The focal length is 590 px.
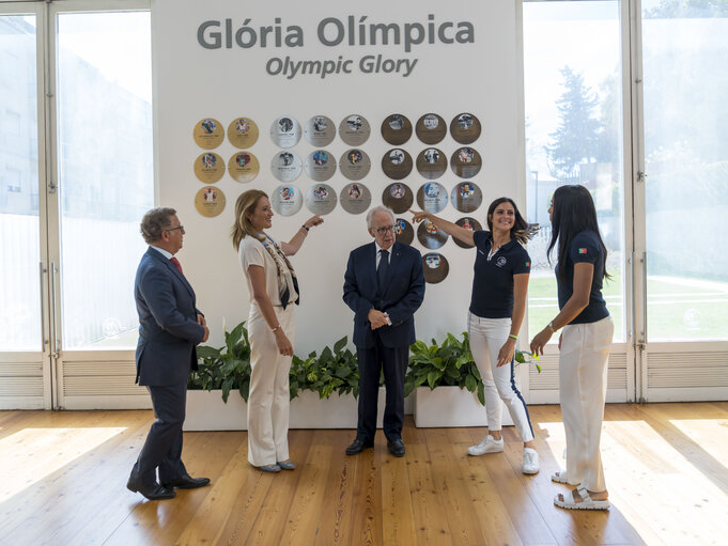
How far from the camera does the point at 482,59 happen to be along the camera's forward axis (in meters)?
4.71

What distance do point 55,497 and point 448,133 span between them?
3.67 m

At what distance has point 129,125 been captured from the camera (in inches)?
198

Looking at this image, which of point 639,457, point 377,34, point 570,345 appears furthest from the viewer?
point 377,34

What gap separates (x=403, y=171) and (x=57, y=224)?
2962 mm

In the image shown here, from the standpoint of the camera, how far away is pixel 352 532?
2.72 meters

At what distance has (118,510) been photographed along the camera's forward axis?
9.97ft

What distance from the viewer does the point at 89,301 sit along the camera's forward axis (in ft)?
16.6

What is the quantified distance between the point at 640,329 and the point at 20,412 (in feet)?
17.3

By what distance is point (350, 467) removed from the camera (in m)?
3.59

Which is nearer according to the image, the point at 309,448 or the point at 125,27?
the point at 309,448

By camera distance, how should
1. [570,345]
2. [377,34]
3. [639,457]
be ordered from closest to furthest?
[570,345] < [639,457] < [377,34]

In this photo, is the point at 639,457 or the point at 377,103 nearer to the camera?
the point at 639,457

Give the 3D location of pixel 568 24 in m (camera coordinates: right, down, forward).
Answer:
(1.73, -2.11, 4.99)

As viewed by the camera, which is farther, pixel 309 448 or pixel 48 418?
pixel 48 418

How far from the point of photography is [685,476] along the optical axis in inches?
132

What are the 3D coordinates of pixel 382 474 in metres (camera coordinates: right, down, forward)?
(0.11, 1.19, 3.45)

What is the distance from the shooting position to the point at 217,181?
478 centimetres

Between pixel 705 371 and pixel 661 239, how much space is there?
1172mm

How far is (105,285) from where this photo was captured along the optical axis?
199 inches

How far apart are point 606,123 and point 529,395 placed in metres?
2.40

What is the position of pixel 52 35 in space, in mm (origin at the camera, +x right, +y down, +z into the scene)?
(-2625, -2002, 4974)

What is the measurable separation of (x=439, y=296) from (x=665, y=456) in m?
1.92
